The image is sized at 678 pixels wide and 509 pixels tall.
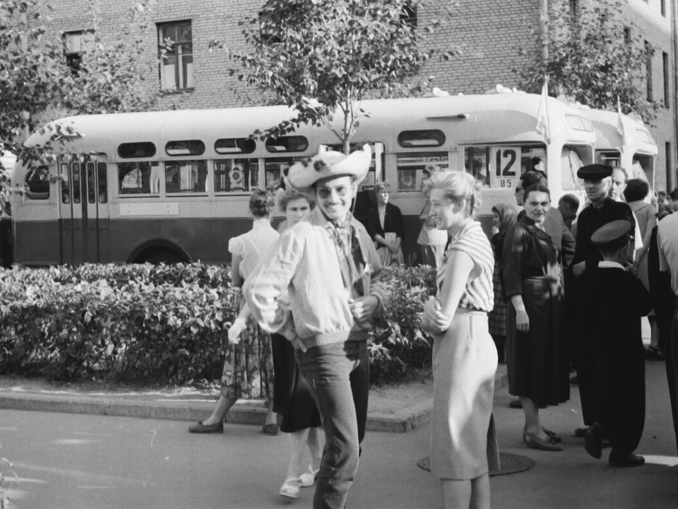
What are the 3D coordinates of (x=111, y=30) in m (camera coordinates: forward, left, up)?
(28.91, 6.14, 6.05)

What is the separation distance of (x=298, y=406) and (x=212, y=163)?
1165 cm

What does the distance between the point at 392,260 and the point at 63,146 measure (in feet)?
16.9

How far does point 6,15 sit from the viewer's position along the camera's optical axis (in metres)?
13.5

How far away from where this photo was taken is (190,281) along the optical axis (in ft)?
49.4

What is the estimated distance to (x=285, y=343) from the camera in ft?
22.1

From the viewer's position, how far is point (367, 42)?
47.8ft

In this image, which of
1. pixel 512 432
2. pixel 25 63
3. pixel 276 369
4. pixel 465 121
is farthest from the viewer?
pixel 465 121

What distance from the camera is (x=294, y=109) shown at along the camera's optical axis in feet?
50.0

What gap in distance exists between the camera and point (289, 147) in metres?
16.9

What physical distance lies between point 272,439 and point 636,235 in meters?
3.71

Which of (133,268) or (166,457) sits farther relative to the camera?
(133,268)

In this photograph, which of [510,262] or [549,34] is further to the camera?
[549,34]

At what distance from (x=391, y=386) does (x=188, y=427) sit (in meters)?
2.07

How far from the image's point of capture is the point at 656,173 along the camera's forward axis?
1292 inches

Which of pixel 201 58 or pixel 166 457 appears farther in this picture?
pixel 201 58

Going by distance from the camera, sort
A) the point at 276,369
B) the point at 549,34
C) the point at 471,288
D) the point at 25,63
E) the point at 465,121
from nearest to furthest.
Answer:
the point at 471,288 → the point at 276,369 → the point at 25,63 → the point at 465,121 → the point at 549,34

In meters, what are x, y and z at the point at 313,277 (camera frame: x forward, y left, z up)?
(5.29, 0.12, -0.11)

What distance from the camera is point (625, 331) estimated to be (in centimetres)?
698

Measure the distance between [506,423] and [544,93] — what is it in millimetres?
7691

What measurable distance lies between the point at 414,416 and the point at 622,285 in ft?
7.07

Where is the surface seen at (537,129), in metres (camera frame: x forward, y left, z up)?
(15.21, -2.79, 1.76)

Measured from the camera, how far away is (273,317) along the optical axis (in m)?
5.28
